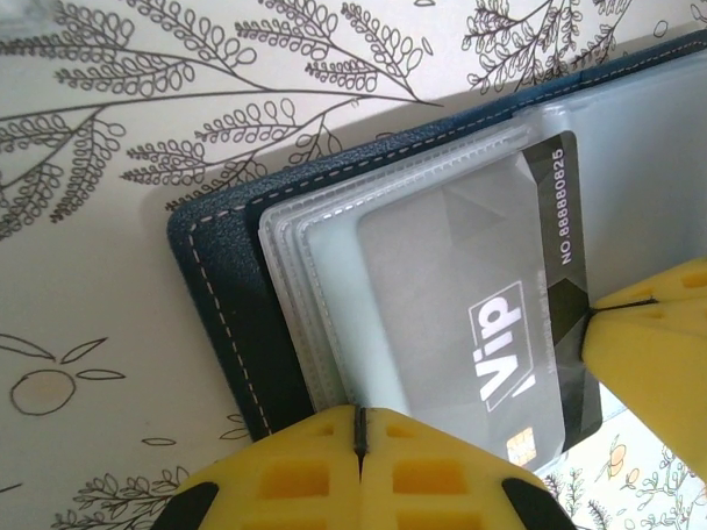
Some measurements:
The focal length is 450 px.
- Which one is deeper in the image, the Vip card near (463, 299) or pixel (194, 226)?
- The Vip card near (463, 299), I'd say.
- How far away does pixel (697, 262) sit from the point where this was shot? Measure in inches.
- About 4.6 in from the camera.
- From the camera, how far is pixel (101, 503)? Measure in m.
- It's 0.080 m away.
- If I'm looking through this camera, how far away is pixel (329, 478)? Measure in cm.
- 6.6 cm or so.
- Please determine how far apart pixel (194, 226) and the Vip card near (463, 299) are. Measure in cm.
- I get 5.5 cm.
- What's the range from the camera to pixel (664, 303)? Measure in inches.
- It's roughly 4.2 in from the lens.
